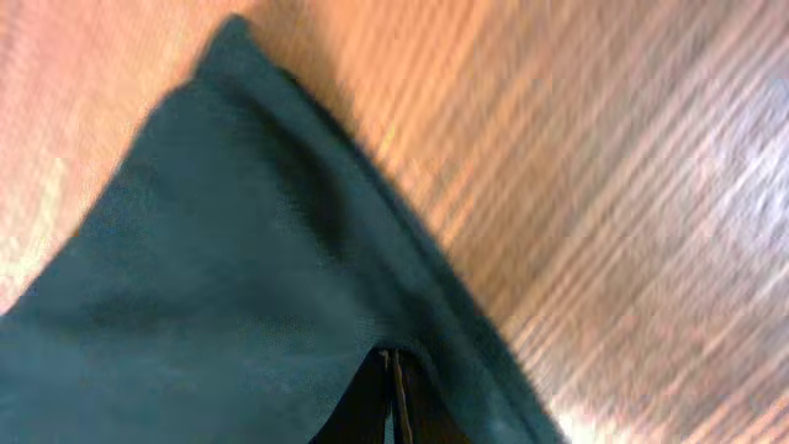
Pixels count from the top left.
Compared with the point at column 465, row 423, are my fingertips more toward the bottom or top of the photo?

Top

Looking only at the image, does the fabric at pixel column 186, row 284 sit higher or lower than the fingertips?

Higher

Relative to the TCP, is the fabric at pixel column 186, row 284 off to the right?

No

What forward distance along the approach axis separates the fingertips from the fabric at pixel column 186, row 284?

Approximately 3 cm

